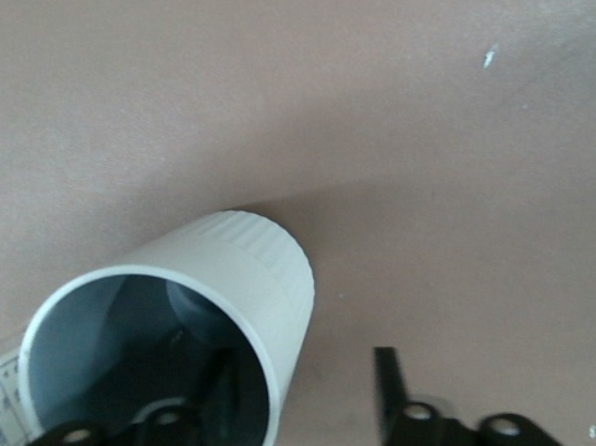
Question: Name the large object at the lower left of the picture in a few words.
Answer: A white cup with a dark inside

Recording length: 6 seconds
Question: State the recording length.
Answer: 6 seconds

Question: What's the z-distance of the cup at (178, 331) from the camera in centimetres? A rough figure will do. Just the number.
Answer: 23

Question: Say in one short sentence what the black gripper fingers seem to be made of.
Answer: They seem to be made of hard black plastic or metal.

Question: Say the depth of the spot at (569, 318). (in centimetres) A rough figure will do. Just the number.
Answer: 21

Question: Relative to the camera, is the spot at (459, 237) nearer than the spot at (37, 190)?
Answer: yes

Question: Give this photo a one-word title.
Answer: Cup

